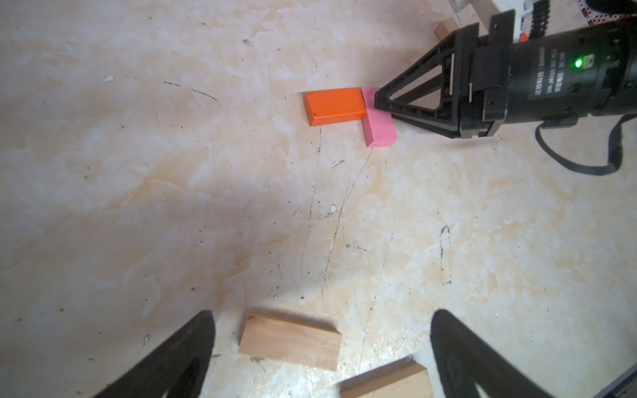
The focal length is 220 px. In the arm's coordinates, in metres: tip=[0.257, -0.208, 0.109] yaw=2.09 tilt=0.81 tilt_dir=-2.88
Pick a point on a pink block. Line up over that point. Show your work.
Pink block: at (379, 129)
Going straight down, the gripper lands at: (291, 299)
Error right in the image ≈ 0.084 m
Error up in the image ≈ 0.153 m
Image right, in the arm's axes = (cos(yaw), sin(yaw)) = (cos(2.09), sin(2.09)) = (-0.496, 0.868)
Image up, in the arm's axes = (-sin(yaw), cos(yaw)) = (-0.868, -0.496)
Move = error right × image right + error up × image up = 0.084 × (-0.496, 0.868) + 0.153 × (-0.868, -0.496) = (-0.174, -0.003) m
New position = tip + move = (0.257, -0.208) + (-0.174, -0.003) = (0.083, -0.211) m
Distance to move = √((-0.174)² + (-0.003)²) = 0.174 m
Lined up to begin with (within 0.02 m)? 0.174 ≥ 0.02, so no
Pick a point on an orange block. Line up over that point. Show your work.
Orange block: at (330, 105)
Going straight down, the gripper lands at: (291, 299)
Error right in the image ≈ 0.031 m
Error up in the image ≈ 0.169 m
Image right, in the arm's axes = (cos(yaw), sin(yaw)) = (cos(2.09), sin(2.09)) = (-0.496, 0.868)
Image up, in the arm's axes = (-sin(yaw), cos(yaw)) = (-0.868, -0.496)
Move = error right × image right + error up × image up = 0.031 × (-0.496, 0.868) + 0.169 × (-0.868, -0.496) = (-0.162, -0.057) m
New position = tip + move = (0.257, -0.208) + (-0.162, -0.057) = (0.095, -0.265) m
Distance to move = √((-0.162)² + (-0.057)²) = 0.172 m
Lined up to begin with (within 0.02 m)? 0.172 ≥ 0.02, so no
